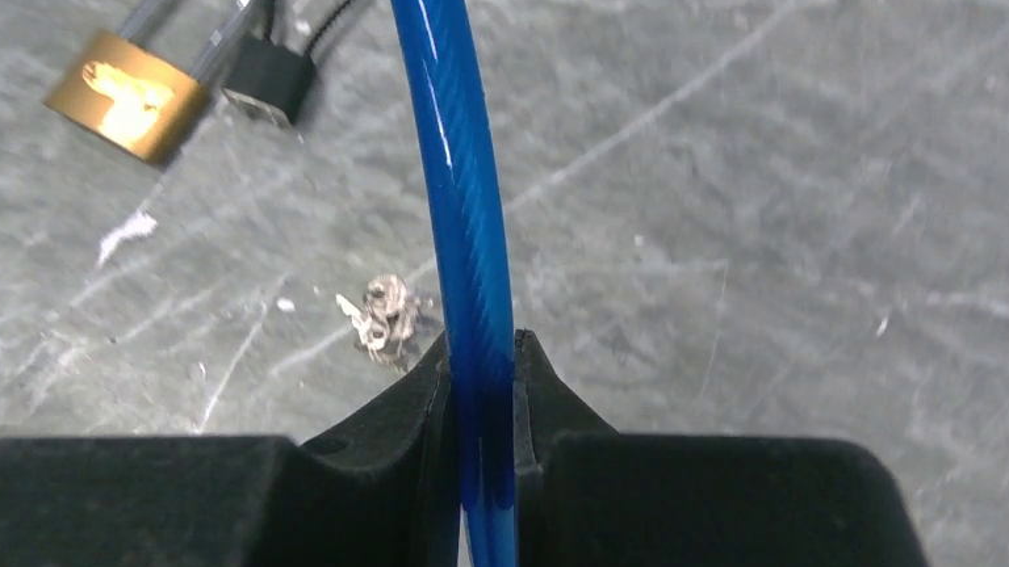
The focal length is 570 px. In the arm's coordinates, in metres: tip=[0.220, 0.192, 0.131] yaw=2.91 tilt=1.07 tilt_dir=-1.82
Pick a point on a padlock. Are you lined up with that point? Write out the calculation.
Padlock: pixel (125, 95)
Where the gripper would land if it went straight down: (491, 338)
Error right in the image ~ -0.173 m
Error up in the image ~ 0.119 m
Image right, in the arm's axes = (cos(yaw), sin(yaw)) = (cos(2.91), sin(2.91)) = (-0.973, 0.230)
Image up, in the arm's axes = (-sin(yaw), cos(yaw)) = (-0.230, -0.973)
Move = error right * image right + error up * image up = -0.173 * (-0.973, 0.230) + 0.119 * (-0.230, -0.973) = (0.141, -0.156) m
Goal = tip + move = (0.220, 0.192) + (0.141, -0.156) = (0.361, 0.036) m
Length of the move = sqrt(0.141**2 + (-0.156)**2) = 0.210 m
Lined up (within 0.02 m)? 0.210 >= 0.02, so no
